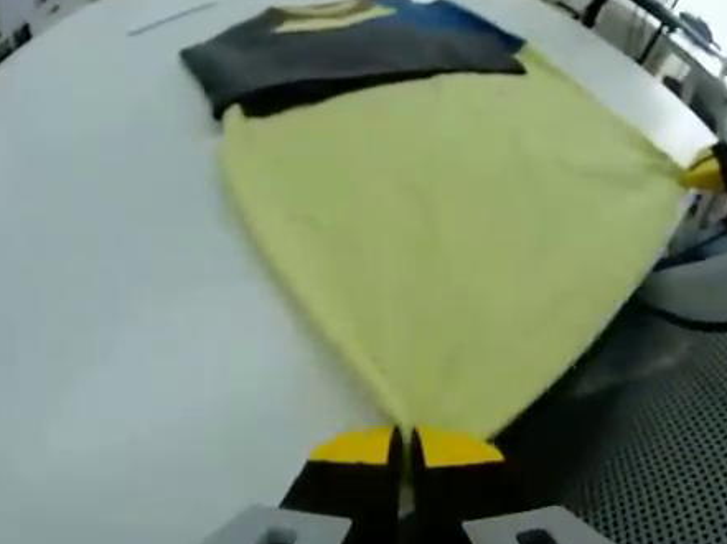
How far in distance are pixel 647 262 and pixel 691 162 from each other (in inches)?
9.69

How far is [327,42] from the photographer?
0.859 ft

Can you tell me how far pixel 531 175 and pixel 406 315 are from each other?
0.131 m

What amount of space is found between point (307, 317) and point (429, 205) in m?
0.086

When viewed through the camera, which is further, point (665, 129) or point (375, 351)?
point (665, 129)

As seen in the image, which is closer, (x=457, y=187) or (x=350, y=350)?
(x=350, y=350)

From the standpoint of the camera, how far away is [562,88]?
27.8 cm

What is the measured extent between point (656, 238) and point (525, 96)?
0.164 meters

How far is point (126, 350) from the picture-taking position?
0.137 m

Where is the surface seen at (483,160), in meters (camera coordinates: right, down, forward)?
(0.074, -0.070, 0.203)

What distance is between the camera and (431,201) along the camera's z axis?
7.21 inches

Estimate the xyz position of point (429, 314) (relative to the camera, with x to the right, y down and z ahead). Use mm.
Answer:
(28, 18, 148)

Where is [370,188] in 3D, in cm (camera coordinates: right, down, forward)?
(0.3, -4.5, 18.5)

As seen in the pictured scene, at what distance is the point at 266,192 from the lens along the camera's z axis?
0.180 m

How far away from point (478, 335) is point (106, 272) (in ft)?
0.639

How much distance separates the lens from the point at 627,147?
24.2 cm

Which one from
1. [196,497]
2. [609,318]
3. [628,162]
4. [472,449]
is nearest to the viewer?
[472,449]

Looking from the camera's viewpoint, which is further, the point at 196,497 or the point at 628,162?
the point at 628,162

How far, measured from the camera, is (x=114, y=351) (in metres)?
0.136

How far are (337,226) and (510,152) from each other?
0.425 ft

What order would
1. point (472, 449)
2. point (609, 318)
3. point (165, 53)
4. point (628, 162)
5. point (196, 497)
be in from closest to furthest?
point (472, 449)
point (196, 497)
point (609, 318)
point (628, 162)
point (165, 53)

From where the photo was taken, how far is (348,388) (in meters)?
0.138

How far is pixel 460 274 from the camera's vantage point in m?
0.159
